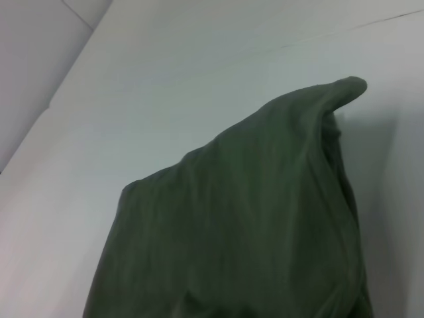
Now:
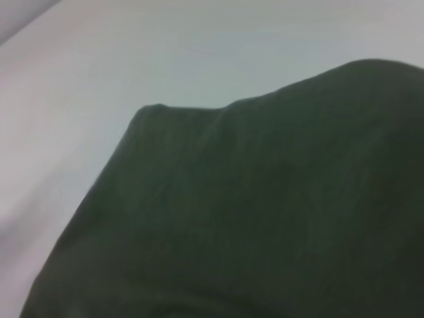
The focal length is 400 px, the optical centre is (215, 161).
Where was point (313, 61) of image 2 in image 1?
[264, 90]
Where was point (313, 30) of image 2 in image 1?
[257, 62]
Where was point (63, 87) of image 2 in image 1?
[65, 186]
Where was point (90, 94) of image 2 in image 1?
[89, 185]
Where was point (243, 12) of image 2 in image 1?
[195, 66]
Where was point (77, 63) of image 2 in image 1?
[72, 161]
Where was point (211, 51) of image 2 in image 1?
[178, 111]
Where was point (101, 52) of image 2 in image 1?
[88, 143]
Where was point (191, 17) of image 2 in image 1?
[154, 86]
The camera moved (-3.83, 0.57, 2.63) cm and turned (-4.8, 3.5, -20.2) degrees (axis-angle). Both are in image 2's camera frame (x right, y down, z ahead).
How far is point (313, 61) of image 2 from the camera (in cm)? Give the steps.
Match in image 1: (264, 90)
Lens distortion: small
Corrected for the turn = (264, 90) rotated by (4.8, -3.5, 20.2) degrees = (268, 74)
Disparity in x = 268 - 313 = -45 px
Pixels from centre = 268 - 215 = 53 px
Depth = (focal length * move right - pixels from centre * move ahead) / disparity = (400 * (-3.83) - 53 * 2.63) / (-45) = (-1532 - 139.39) / (-45) = -1671.39 / (-45) = 37.1 cm
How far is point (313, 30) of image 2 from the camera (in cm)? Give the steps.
Match in image 1: (257, 62)
Lens distortion: small
Corrected for the turn = (257, 62) rotated by (4.8, -3.5, 20.2) degrees = (272, 44)
Disparity in x = 272 - 313 = -41 px
Pixels from centre = 272 - 215 = 57 px
Depth = (focal length * move right - pixels from centre * move ahead) / disparity = (400 * (-3.83) - 57 * 2.63) / (-41) = (-1532 - 149.91) / (-41) = -1681.91 / (-41) = 41.0 cm
